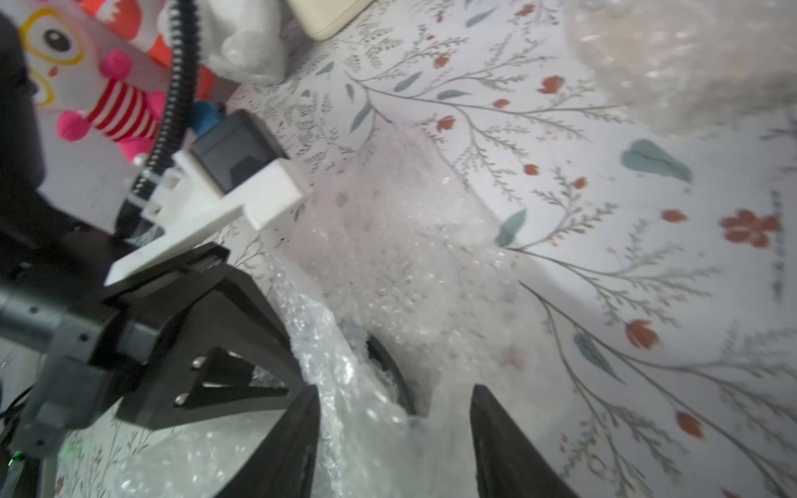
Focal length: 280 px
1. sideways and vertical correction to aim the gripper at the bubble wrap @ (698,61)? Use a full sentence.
Depth aside, aligning with the bubble wrap @ (698,61) needs a move of 13.2 centimetres to the right and 10.0 centimetres up.
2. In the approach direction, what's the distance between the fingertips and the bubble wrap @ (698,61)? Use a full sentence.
Measured along the approach axis, the fingertips are short of the bubble wrap @ (698,61) by 8.0 centimetres.
